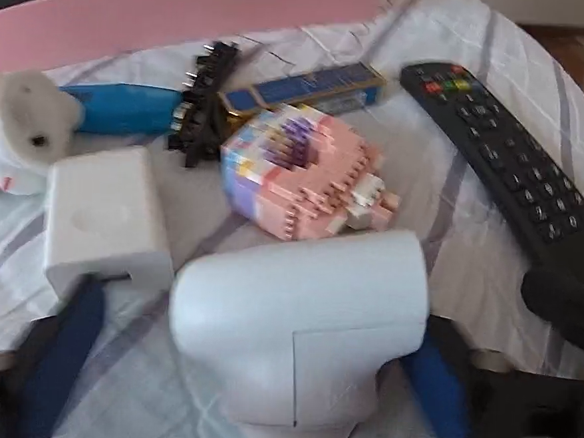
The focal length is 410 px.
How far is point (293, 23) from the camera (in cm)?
25.3
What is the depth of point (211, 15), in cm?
23.6
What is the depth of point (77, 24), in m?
0.216
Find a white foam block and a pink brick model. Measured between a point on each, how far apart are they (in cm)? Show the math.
White foam block: pixel (103, 219), depth ~ 12.2 cm
Pink brick model: pixel (302, 176), depth ~ 13.1 cm
Gap in the image plane ~ 6.4 cm
Depth gap = 13.1 - 12.2 = 0.9 cm
Total distance = sqrt(gap in the image plane**2 + depth gap**2) = sqrt(6.4**2 + 0.9**2) = 6.5 cm
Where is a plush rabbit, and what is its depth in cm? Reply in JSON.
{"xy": [10, 130], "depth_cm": 13.1}
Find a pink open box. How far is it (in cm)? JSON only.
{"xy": [169, 10], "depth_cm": 22.7}
